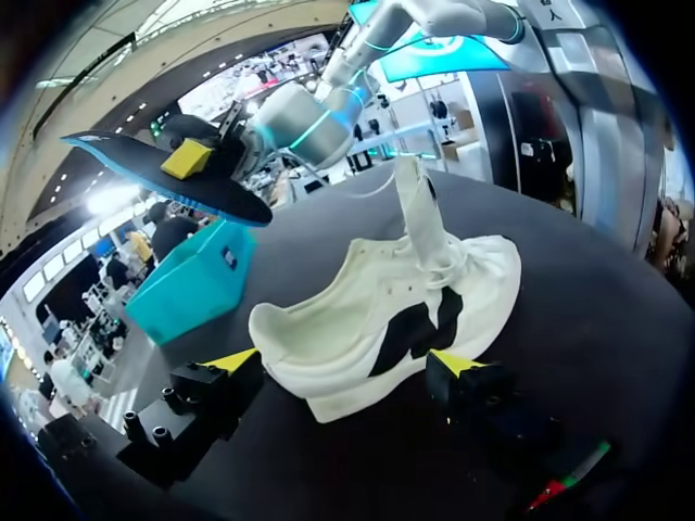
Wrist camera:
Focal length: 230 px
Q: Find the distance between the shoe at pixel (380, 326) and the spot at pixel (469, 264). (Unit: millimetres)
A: approx. 98 mm
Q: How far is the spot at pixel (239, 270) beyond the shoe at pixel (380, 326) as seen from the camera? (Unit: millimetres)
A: approx. 358 mm
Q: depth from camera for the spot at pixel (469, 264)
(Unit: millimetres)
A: approx. 180 mm
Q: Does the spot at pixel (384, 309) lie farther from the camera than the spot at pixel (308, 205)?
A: no
